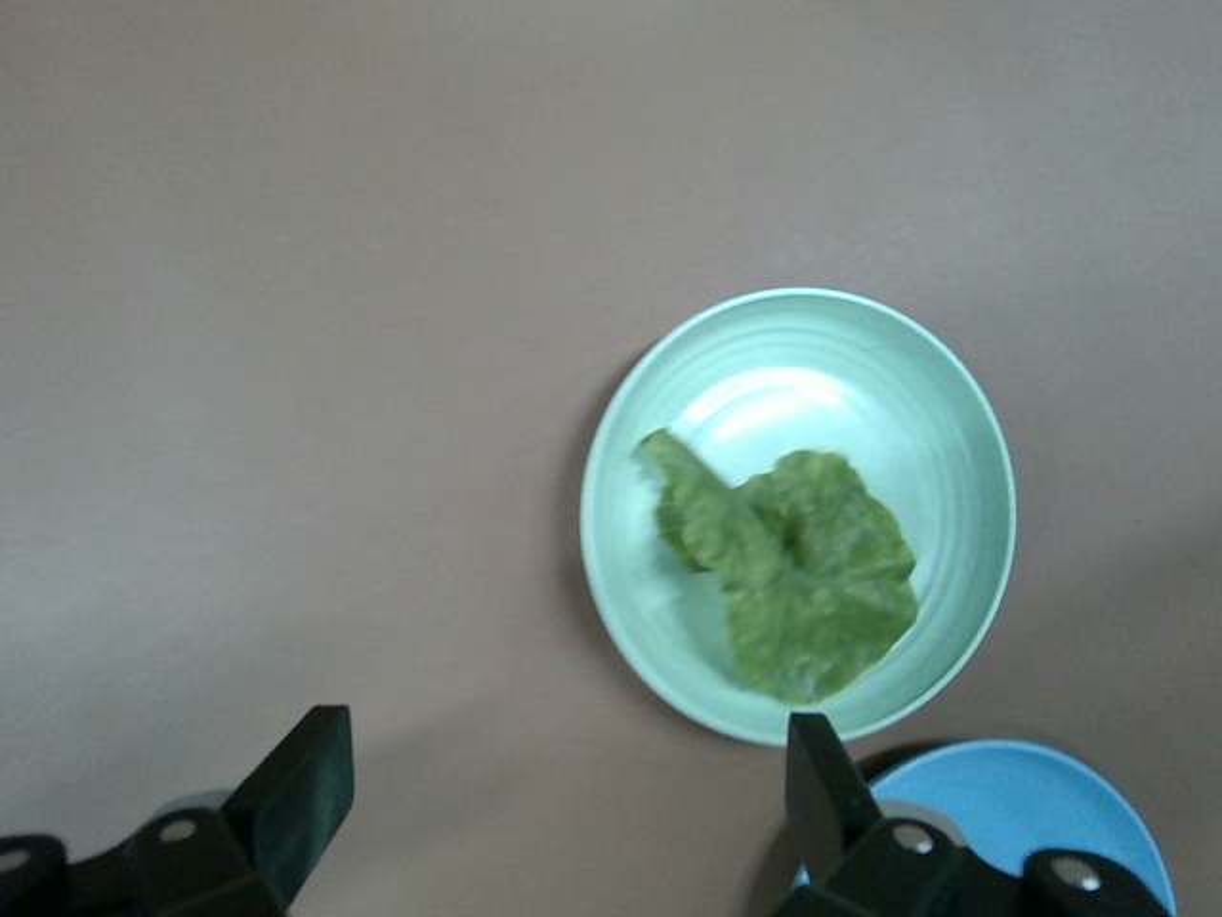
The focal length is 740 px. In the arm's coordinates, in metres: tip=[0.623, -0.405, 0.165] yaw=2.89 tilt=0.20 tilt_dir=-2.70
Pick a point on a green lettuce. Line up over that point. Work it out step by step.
Green lettuce: pixel (812, 562)
Spot straight below the gripper: (537, 623)
Offset right in the picture: about 0.122 m
Offset up in the picture: about 0.024 m
Picture right, in the arm's axes = (cos(yaw), sin(yaw)) = (cos(2.89), sin(2.89)) = (-0.969, 0.249)
Picture up, in the arm's axes = (-sin(yaw), cos(yaw)) = (-0.249, -0.969)
Move = offset right * picture right + offset up * picture up = 0.122 * (-0.969, 0.249) + 0.024 * (-0.249, -0.969) = (-0.124, 0.007) m
Goal = tip + move = (0.623, -0.405) + (-0.124, 0.007) = (0.499, -0.398) m
Length of the move = sqrt((-0.124)^2 + 0.007^2) = 0.124 m
Lined up before moving (within 0.02 m)? 0.124 >= 0.02, so no
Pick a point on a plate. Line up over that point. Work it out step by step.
Plate: pixel (774, 373)
Spot straight below the gripper: (537, 623)
Offset right in the picture: about 0.109 m
Offset up in the picture: about 0.111 m
Picture right, in the arm's axes = (cos(yaw), sin(yaw)) = (cos(2.89), sin(2.89)) = (-0.969, 0.249)
Picture up, in the arm's axes = (-sin(yaw), cos(yaw)) = (-0.249, -0.969)
Move = offset right * picture right + offset up * picture up = 0.109 * (-0.969, 0.249) + 0.111 * (-0.249, -0.969) = (-0.133, -0.080) m
Goal = tip + move = (0.623, -0.405) + (-0.133, -0.080) = (0.490, -0.485) m
Length of the move = sqrt((-0.133)^2 + (-0.080)^2) = 0.155 m
Lined up before moving (within 0.02 m)? 0.155 >= 0.02, so no
